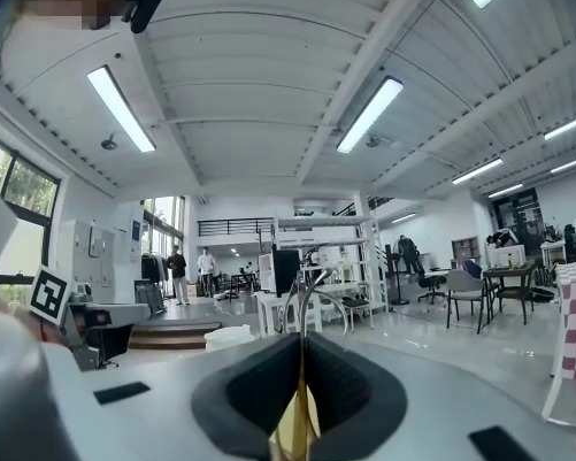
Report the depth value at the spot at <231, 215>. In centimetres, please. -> Close to 454.4 centimetres.
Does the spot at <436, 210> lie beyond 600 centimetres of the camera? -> No.
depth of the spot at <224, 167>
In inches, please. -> It's roughly 117.1 inches from the lens.
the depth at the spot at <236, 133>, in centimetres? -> That's 224.8 centimetres.
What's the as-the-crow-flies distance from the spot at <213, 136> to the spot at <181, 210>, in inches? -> Roughly 122.9 inches in a straight line.
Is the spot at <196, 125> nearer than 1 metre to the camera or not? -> No.
